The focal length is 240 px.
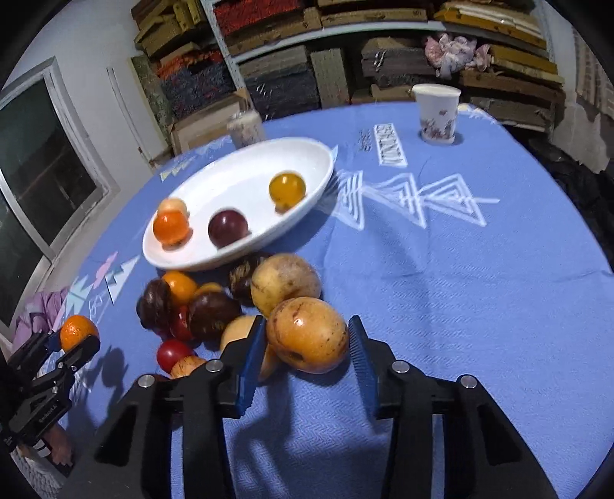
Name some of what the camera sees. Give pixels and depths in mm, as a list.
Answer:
- yellow-brown fruit [307, 334]: 109 mm

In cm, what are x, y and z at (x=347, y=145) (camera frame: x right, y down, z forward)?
(6.0, -17.8, 32.5)

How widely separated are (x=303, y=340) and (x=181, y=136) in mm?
1679

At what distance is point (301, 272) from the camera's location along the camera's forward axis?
0.468ft

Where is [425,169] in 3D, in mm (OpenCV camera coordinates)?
(138, -109, 239)

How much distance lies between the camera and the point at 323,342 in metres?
0.11

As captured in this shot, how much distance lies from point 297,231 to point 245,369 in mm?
160

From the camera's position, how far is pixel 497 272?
135mm

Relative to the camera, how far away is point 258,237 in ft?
0.58

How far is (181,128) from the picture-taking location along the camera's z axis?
4.003 feet

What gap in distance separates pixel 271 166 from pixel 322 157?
103mm

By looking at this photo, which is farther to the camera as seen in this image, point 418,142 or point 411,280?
point 418,142

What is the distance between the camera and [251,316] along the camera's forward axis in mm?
140

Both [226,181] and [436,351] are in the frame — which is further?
[226,181]

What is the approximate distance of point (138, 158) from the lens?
1128 mm

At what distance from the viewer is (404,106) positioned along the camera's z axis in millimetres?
416

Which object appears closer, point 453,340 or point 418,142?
point 453,340

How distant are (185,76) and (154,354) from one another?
1730 millimetres
